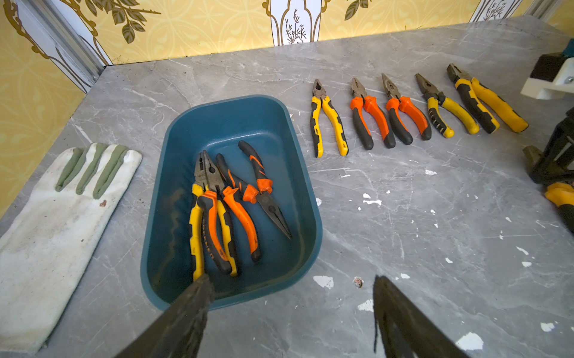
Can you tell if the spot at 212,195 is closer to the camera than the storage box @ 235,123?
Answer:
yes
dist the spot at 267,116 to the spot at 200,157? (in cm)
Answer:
11.7 cm
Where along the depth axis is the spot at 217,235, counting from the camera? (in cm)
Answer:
21.8 cm
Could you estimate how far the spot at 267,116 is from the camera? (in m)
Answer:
0.308 m
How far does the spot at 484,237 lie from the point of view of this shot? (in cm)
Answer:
23.2 cm
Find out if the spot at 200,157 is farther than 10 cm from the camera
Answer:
yes
